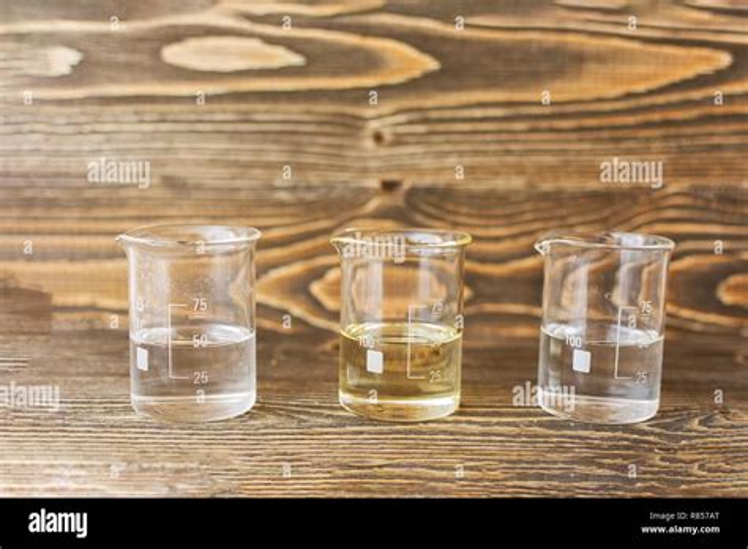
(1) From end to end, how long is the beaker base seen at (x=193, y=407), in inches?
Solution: 1.8 in
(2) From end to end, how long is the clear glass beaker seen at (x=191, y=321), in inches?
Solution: 3.0 in
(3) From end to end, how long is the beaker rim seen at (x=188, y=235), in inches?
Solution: 2.3 in
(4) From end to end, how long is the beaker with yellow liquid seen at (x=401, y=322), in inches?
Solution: 3.0 in
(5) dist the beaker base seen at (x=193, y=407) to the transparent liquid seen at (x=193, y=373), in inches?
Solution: 0.6 in
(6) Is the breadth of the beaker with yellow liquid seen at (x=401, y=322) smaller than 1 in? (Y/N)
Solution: N
